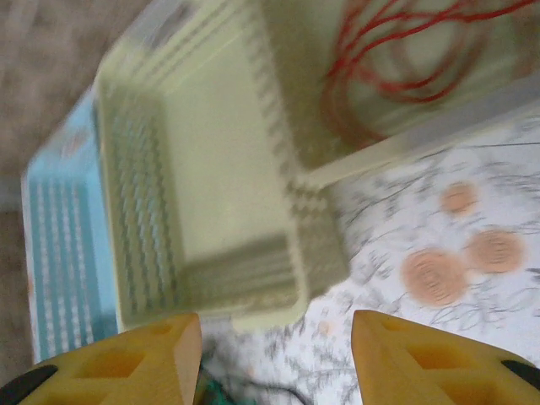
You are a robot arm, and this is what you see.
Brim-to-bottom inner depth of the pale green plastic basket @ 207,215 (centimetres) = 8.0
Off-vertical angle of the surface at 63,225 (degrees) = 5
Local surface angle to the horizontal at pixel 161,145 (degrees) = 82
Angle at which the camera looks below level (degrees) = 53
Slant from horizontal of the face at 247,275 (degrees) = 0
